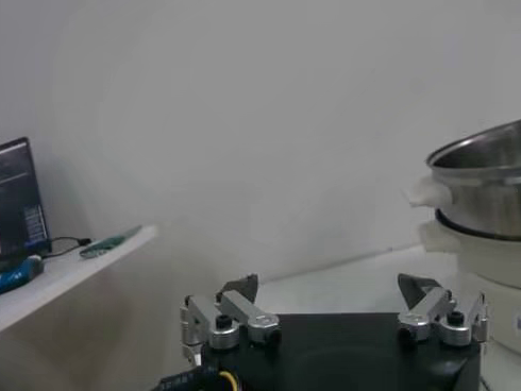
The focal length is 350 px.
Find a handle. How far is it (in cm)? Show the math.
Pixel: (429, 194)
Edge pixels: (404, 191), (450, 191)
Apparent size = 450 − 404 = 46 px
Real size ≈ 5.3 cm
Distance = focal length × real size ÷ apparent size = 350 × 5.3 ÷ 46 = 40.3 cm
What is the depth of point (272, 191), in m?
0.75
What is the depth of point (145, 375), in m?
0.89
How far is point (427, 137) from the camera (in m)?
0.70
